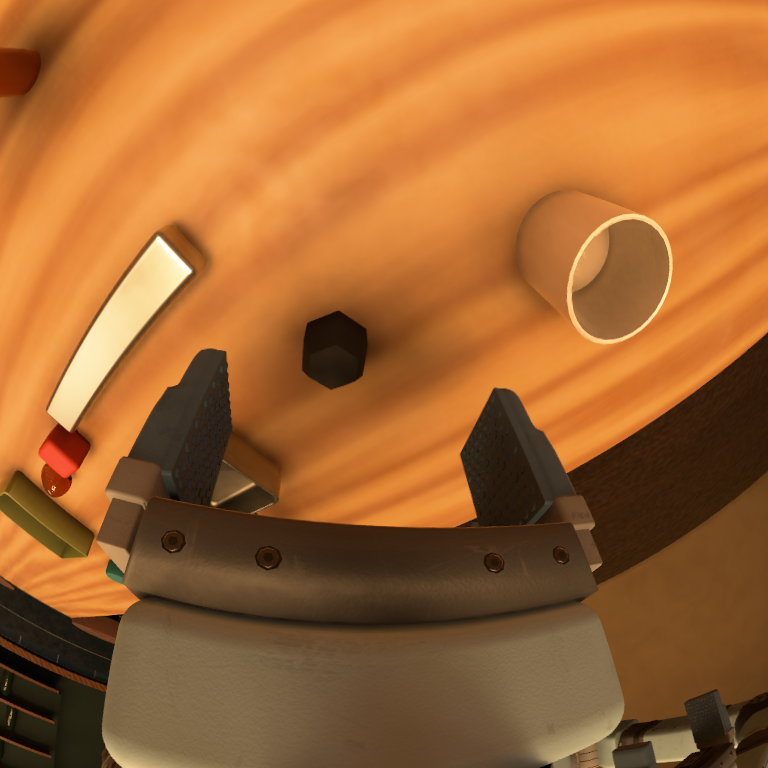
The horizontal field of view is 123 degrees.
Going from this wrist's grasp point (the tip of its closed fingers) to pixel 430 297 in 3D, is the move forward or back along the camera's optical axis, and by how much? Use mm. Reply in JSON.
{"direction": "forward", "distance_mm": 46}

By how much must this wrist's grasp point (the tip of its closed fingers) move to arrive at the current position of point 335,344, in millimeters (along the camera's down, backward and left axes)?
(-27, -29, 12)

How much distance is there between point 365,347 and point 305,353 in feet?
0.095

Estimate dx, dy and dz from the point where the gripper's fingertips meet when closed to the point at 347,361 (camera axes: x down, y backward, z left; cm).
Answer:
(-2.0, -3.5, 0.7)

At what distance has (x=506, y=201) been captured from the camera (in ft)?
0.486

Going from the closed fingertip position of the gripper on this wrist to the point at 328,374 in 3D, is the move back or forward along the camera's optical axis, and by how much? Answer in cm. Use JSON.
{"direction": "forward", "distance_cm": 3.9}

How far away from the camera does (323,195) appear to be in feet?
0.465

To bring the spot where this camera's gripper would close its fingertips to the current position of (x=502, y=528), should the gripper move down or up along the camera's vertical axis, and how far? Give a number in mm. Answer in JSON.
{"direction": "down", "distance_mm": 22}

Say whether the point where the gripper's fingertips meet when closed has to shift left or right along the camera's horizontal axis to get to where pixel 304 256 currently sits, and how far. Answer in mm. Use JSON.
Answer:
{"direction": "left", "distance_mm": 28}

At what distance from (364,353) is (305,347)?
2.8cm

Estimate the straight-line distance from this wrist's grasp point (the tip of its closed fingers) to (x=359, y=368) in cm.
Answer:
4.5

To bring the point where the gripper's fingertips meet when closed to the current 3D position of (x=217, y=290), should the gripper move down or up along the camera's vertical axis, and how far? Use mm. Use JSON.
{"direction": "up", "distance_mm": 57}

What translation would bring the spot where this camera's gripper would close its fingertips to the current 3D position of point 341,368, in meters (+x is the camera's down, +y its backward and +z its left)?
(-0.017, -0.037, 0.010)

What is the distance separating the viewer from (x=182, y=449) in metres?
0.077

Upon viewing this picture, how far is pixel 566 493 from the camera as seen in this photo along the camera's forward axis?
0.091 metres

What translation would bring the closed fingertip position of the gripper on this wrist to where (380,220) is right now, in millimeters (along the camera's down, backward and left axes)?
(-84, -21, -8)

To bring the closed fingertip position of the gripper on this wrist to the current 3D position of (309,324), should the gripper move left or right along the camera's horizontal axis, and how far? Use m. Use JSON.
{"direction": "left", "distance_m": 0.028}

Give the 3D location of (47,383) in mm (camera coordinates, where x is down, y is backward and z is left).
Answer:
(0, -182, 250)

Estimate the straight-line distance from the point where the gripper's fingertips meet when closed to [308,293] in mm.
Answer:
73

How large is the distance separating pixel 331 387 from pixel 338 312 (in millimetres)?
38
